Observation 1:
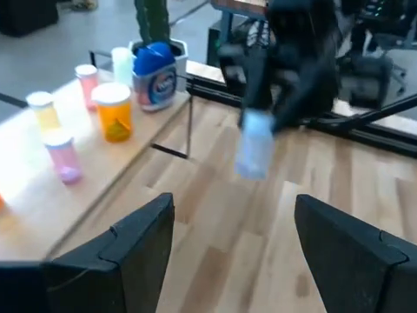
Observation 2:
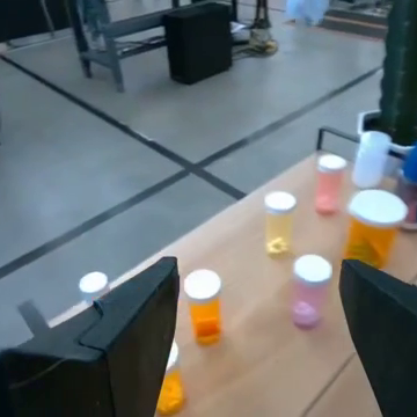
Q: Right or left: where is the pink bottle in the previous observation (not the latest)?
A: Left
